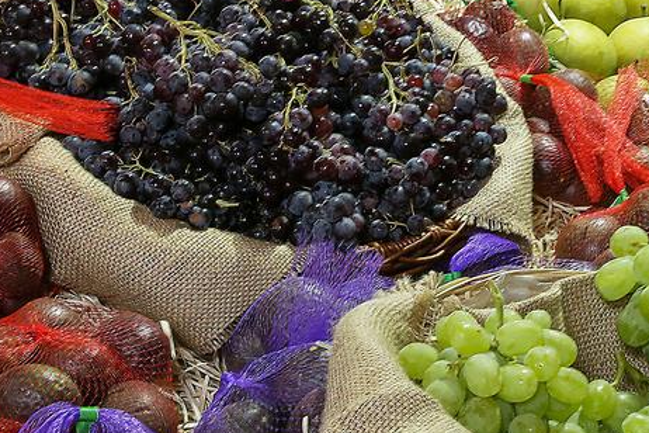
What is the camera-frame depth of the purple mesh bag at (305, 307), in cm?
180.8
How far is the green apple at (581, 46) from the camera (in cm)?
278.1
